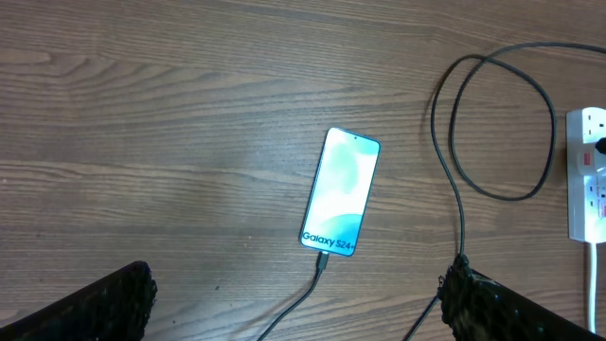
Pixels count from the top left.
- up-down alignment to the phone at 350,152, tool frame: 0.085 m down
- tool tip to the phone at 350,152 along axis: 0.304 m
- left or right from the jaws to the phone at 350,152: Right
